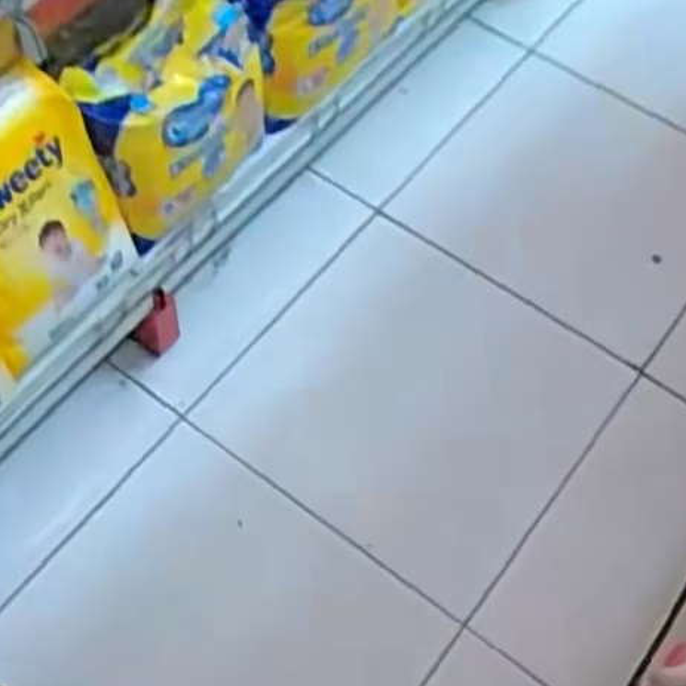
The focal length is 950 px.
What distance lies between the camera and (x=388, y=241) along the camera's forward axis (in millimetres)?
1236

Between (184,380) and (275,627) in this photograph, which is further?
(184,380)

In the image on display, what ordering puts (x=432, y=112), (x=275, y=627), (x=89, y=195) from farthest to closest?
(x=432, y=112)
(x=275, y=627)
(x=89, y=195)

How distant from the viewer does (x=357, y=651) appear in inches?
38.87

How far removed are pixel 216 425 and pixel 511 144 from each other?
2.229ft

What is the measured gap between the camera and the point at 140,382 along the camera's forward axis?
1.091 metres

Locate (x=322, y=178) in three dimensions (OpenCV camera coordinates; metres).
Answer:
(-0.027, -0.215, 1.260)

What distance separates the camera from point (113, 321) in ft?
3.199

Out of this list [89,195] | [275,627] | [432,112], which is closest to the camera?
[89,195]

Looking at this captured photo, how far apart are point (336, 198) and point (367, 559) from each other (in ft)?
1.559

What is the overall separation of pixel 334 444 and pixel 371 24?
0.501 m

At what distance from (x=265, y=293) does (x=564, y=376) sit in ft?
1.245

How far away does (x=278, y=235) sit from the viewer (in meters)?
1.190

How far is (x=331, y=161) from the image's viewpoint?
4.132 ft

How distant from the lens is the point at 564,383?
1159 millimetres

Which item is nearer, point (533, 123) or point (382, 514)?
point (382, 514)

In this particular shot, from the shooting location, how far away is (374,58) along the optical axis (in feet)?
4.085

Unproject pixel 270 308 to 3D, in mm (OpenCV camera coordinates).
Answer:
(-89, -43, 1169)

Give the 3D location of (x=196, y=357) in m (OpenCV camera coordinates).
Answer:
(-0.174, 0.017, 1.117)

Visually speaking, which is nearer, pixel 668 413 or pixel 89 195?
pixel 89 195

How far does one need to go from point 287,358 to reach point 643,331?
0.623 metres

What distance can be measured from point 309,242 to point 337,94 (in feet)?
0.601

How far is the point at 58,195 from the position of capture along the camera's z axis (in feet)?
2.800
